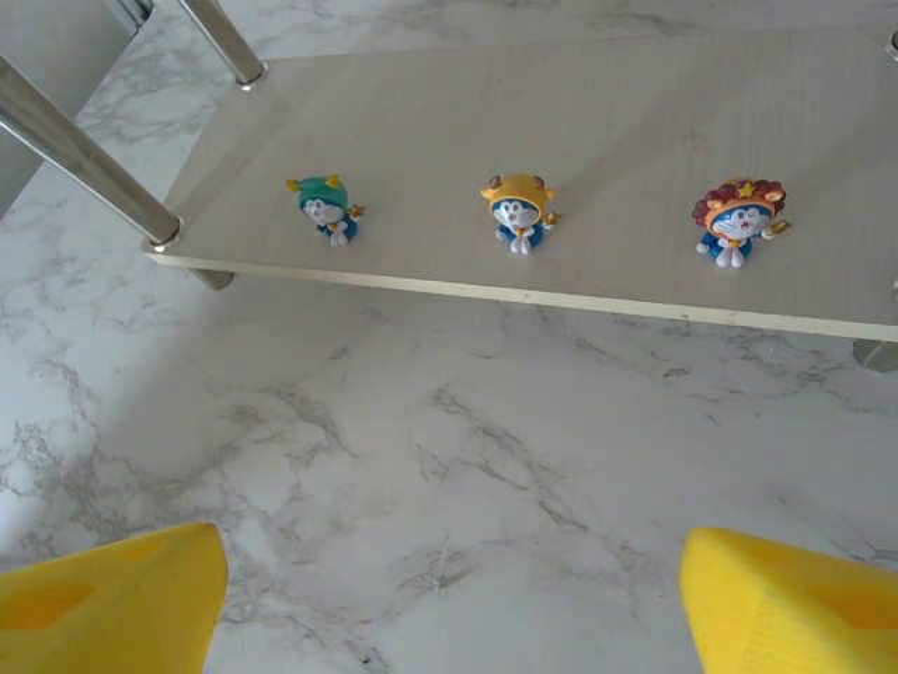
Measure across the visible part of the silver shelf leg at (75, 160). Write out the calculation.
Actual size ~ 2.4 cm
Edges: (65, 172), (93, 142)
Apparent size = sqrt((93 - 65)**2 + (172 - 142)**2) = 41 px
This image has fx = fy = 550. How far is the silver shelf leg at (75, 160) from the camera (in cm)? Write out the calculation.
Distance = focal length * actual size / apparent size = 550 * 2.4 / 41 = 32.2 cm
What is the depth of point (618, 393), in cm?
33.1
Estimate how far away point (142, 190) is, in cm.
37.1
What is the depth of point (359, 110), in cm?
40.7
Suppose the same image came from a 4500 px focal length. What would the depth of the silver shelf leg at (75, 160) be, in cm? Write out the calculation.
Distance = focal length * actual size / apparent size = 4500 * 2.4 / 41 = 263.4 cm
